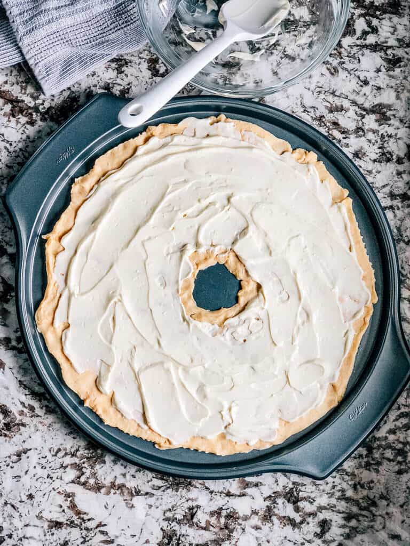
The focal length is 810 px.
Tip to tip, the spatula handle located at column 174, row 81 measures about 14.2 centimeters.
